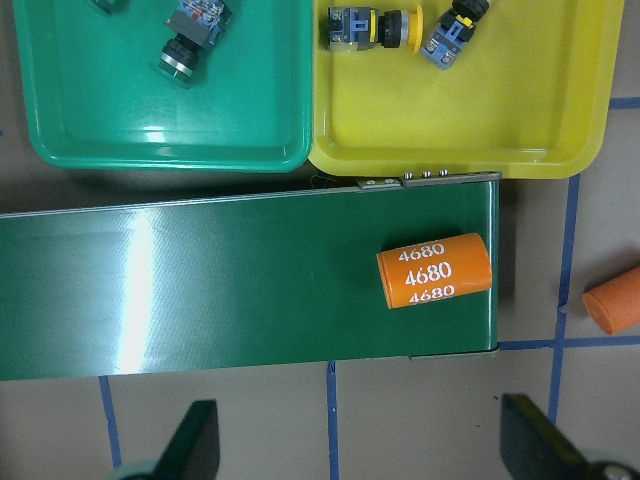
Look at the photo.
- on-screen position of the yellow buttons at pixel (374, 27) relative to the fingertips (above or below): above
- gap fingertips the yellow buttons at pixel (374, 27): 31.1 cm
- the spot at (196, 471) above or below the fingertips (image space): below
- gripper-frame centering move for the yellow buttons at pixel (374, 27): 2.9 cm to the right; 20.3 cm up
